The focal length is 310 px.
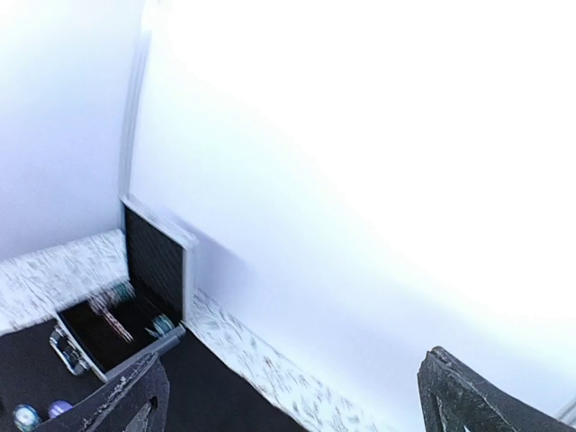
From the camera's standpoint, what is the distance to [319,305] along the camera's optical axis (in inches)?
21.34

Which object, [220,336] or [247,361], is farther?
[220,336]

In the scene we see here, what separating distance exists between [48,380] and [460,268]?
2.338 feet

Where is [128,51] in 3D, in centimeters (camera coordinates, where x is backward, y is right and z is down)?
(-68.0, -44.2, -44.6)

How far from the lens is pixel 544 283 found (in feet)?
1.04

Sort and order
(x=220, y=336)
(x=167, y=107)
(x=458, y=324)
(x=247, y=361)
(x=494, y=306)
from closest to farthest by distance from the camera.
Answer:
(x=494, y=306)
(x=458, y=324)
(x=247, y=361)
(x=220, y=336)
(x=167, y=107)

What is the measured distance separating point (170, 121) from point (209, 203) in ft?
0.79

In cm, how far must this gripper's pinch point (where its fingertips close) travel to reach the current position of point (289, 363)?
58.0

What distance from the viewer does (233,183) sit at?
0.61 metres

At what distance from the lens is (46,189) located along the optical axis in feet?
2.14

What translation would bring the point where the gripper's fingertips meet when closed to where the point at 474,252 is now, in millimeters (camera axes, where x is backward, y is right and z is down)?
(-282, 259, 1)

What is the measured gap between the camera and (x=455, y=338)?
1.329 feet

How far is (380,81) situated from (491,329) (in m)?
0.41

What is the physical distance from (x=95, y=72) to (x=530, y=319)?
1.05 m

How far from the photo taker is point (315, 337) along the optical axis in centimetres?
56.2

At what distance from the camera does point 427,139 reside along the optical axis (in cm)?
38.7

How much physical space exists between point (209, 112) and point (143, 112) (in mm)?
292

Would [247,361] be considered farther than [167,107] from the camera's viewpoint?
No

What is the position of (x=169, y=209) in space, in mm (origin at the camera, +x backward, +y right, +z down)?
(-757, -311, -13)

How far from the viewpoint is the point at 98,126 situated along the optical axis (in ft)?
2.35

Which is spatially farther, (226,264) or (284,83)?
(226,264)

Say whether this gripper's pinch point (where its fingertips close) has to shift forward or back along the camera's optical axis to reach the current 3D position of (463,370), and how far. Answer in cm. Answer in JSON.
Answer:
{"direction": "back", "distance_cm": 2.2}

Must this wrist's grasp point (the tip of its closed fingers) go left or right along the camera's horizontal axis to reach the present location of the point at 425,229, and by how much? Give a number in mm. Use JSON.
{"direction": "right", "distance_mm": 194}

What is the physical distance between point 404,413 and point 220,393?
353mm

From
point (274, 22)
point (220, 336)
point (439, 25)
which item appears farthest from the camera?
point (220, 336)

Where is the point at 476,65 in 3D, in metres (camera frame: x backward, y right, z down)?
(-0.324, 0.250, -0.199)

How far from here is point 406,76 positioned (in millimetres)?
385
